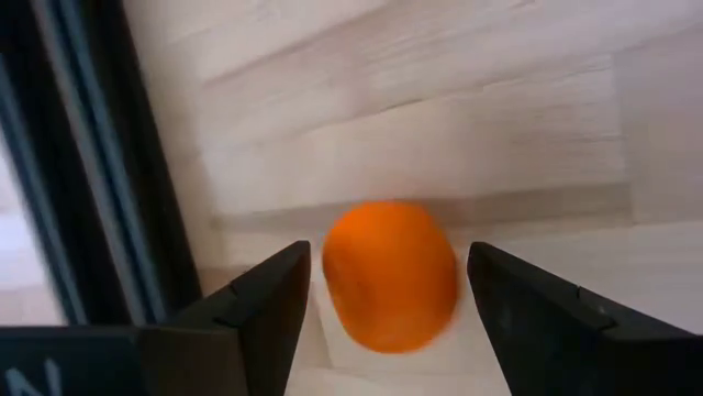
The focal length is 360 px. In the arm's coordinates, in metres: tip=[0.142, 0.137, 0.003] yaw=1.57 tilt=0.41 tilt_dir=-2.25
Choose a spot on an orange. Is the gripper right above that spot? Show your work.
Orange: at (391, 273)
Going straight down, the gripper lands at: (387, 263)
Error right in the picture: about 0.004 m
Error up in the picture: about 0.001 m
Picture right, in the arm's axes = (cos(yaw), sin(yaw)) = (cos(1.57), sin(1.57)) = (0.001, 1.000)
Picture up, in the arm's axes = (-sin(yaw), cos(yaw)) = (-1.000, 0.001)
Move = error right * picture right + error up * picture up = 0.004 * (0.001, 1.000) + 0.001 * (-1.000, 0.001) = (-0.001, 0.004) m
New position = tip + move = (0.142, 0.137) + (-0.001, 0.004) = (0.141, 0.141) m
Distance to move = sqrt((-0.001)^2 + 0.004^2) = 0.004 m
Lined up (within 0.02 m)? 0.004 < 0.02, so yes
